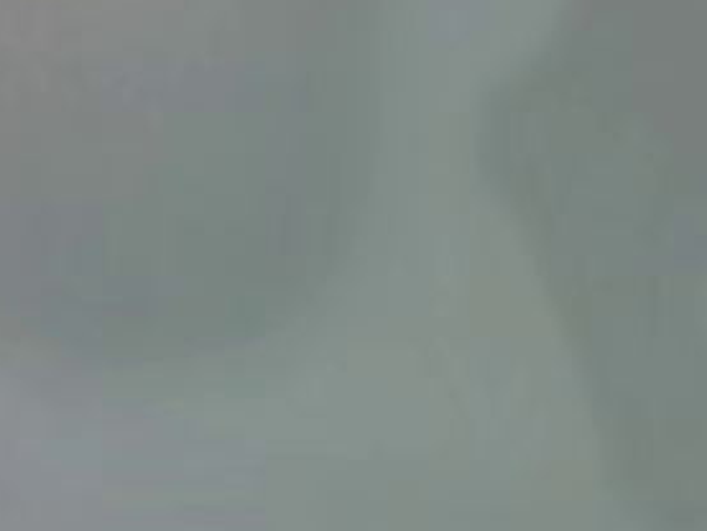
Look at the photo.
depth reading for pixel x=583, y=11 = 219 mm
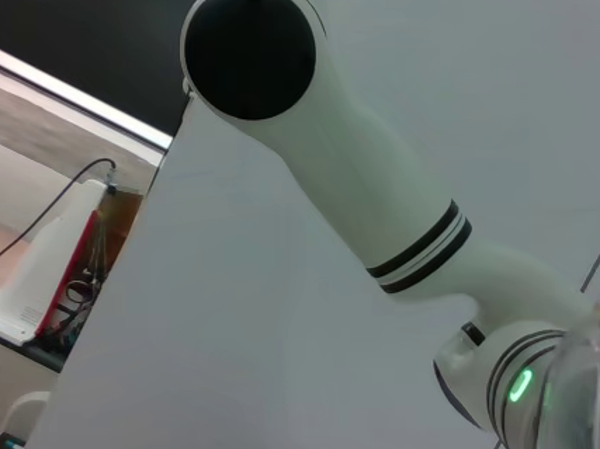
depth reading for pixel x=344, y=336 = 812 mm
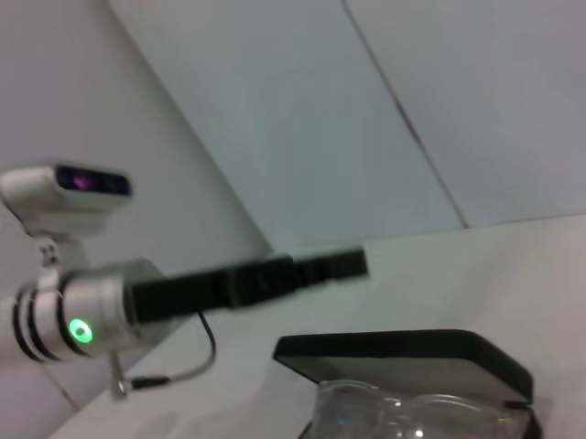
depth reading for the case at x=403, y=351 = 280 mm
